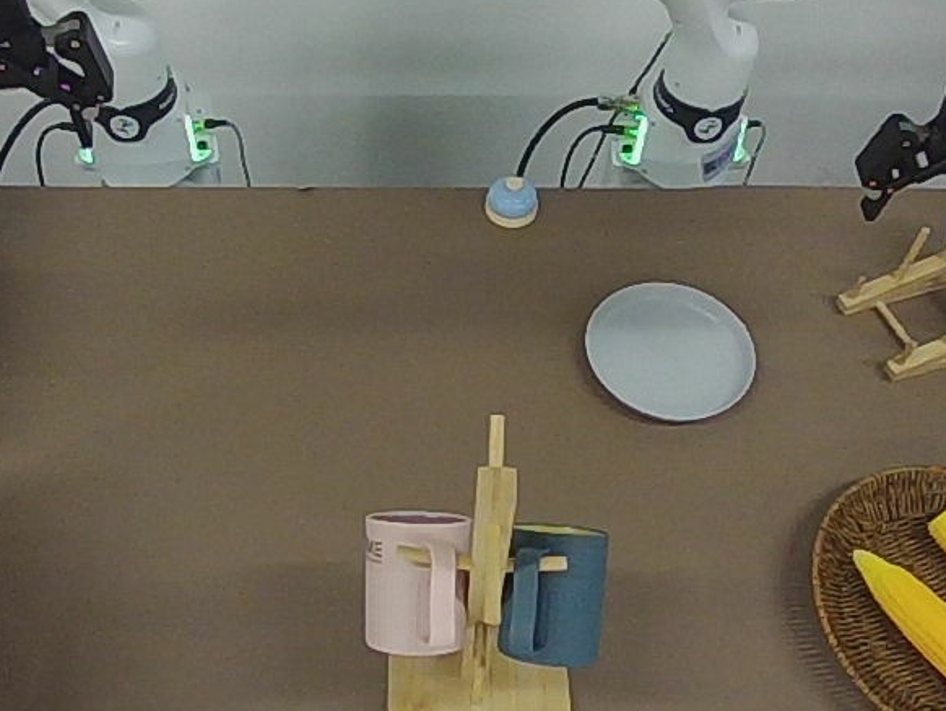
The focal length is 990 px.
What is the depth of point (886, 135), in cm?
79.1
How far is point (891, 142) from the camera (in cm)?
78.4
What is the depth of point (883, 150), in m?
0.792
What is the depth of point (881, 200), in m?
0.836
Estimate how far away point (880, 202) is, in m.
0.836
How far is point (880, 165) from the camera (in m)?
0.796
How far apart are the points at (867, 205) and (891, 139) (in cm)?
7.6
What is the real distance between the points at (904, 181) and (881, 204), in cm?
2.9
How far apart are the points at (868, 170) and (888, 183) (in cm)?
2.0
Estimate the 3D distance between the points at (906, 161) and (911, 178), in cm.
1.7
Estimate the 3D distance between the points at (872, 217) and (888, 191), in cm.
3.4
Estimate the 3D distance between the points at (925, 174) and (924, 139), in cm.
3.2
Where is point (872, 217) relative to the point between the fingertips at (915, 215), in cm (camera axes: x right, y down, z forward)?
-4.6, 0.4, -1.8
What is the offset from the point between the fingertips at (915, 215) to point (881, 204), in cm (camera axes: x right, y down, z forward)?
-4.4, -0.5, -3.1
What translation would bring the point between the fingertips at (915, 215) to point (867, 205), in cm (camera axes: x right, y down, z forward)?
-5.2, -0.5, -2.2
